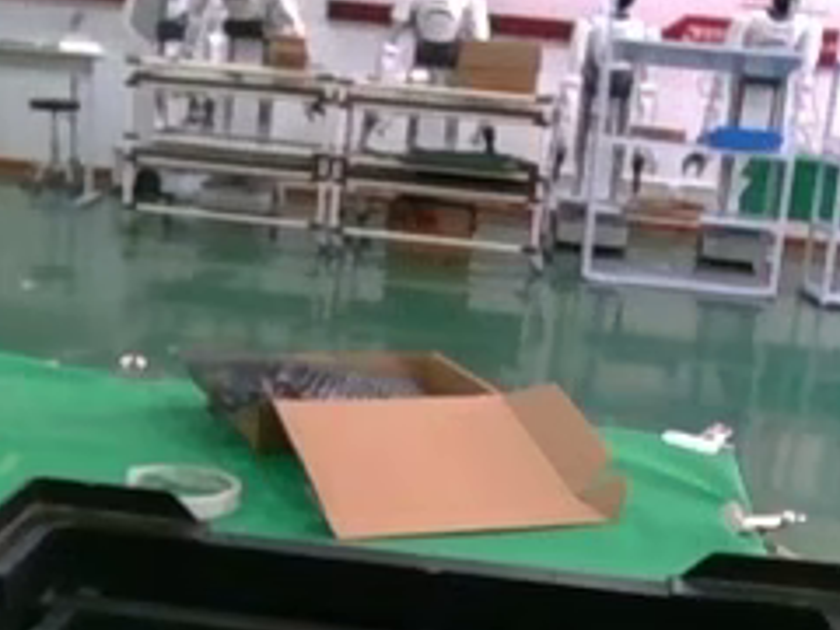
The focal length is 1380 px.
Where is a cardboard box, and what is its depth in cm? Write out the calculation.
Pixel: (460, 456)
Edge pixels: (257, 446), (603, 446)
Size in the image = 603 − 257 = 346 px
Real size ≈ 26.8 cm
Distance from the camera = focal length × real size / size in the image = 1380 × 26.8 / 346 = 106.9 cm
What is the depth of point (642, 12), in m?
6.20
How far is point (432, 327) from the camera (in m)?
4.96
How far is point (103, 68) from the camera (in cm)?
633.5
